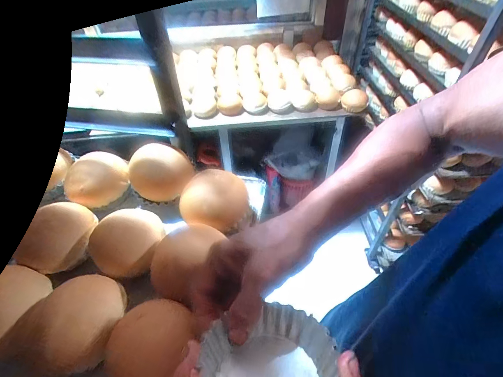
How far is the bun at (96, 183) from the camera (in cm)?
41.8
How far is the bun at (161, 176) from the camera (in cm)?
41.7
